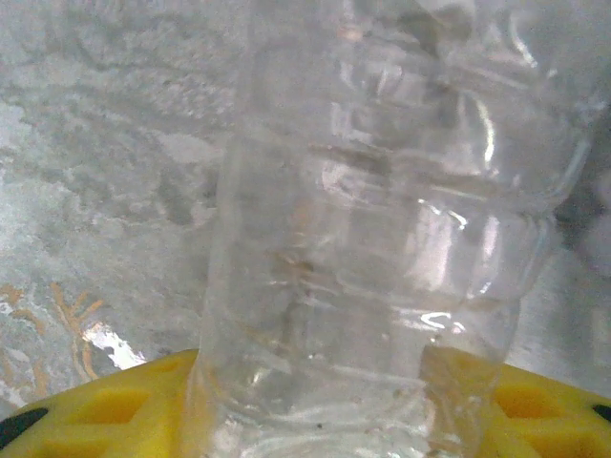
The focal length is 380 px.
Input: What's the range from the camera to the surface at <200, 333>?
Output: 118 millimetres
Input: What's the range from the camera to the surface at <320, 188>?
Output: 118 millimetres
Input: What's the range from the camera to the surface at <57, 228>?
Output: 110 millimetres
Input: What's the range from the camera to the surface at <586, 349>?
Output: 141 millimetres
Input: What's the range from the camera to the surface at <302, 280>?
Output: 120 millimetres
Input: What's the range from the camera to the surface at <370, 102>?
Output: 118 millimetres
